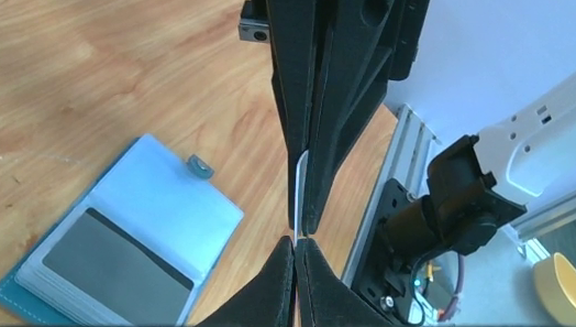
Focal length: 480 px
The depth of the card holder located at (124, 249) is 30 centimeters.
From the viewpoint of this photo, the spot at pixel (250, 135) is 47 centimeters away.
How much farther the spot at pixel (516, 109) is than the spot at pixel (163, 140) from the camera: 33 centimeters.
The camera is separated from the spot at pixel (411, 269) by 50 centimeters.
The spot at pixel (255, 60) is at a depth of 55 centimeters.
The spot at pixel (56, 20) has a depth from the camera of 39 centimeters.
